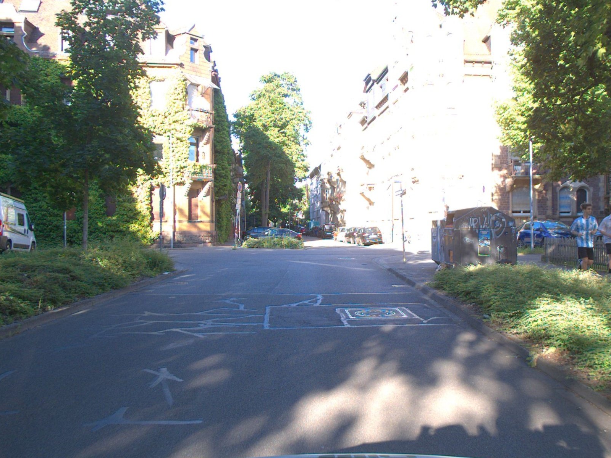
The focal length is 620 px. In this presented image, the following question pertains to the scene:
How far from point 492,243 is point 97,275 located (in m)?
9.45

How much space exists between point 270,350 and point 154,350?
1.48 meters

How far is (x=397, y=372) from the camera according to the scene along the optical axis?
6526 mm

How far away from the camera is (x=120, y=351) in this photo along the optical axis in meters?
7.91

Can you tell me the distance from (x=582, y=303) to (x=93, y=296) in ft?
30.9

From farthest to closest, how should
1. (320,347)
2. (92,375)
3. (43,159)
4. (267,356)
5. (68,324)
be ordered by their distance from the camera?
1. (43,159)
2. (68,324)
3. (320,347)
4. (267,356)
5. (92,375)

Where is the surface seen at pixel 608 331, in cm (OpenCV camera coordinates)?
(314, 101, 626)

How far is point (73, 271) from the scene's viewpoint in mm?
12693

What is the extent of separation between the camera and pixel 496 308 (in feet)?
31.6

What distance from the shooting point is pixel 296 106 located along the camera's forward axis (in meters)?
65.8

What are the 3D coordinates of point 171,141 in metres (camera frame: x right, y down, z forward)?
(-8.64, -5.42, 40.34)

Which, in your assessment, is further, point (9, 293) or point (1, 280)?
point (1, 280)

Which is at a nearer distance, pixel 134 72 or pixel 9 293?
pixel 9 293

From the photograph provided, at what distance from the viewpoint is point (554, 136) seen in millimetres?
10850

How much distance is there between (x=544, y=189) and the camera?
43538 mm

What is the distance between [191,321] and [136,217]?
103ft

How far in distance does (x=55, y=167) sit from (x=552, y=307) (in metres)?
14.0

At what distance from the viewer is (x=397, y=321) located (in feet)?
32.6

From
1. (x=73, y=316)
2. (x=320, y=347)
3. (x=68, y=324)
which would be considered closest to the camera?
(x=320, y=347)

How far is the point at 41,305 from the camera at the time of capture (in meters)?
11.0

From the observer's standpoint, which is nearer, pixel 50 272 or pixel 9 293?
pixel 9 293

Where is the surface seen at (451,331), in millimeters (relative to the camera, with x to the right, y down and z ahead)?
(2142, 1433, 8969)

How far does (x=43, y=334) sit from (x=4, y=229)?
18.0 meters
